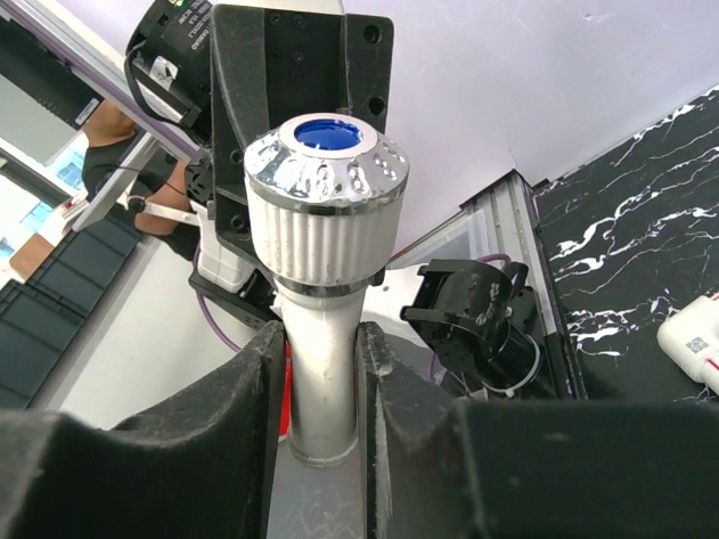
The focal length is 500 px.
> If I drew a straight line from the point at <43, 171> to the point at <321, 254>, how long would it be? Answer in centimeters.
Around 336.6 cm
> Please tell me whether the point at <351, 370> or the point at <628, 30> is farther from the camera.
The point at <628, 30>
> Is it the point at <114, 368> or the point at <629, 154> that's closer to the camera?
The point at <629, 154>
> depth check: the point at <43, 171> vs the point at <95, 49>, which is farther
The point at <43, 171>
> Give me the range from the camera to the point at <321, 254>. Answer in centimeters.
Around 11.0 cm
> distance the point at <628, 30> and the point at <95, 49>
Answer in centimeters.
Around 63.8 cm
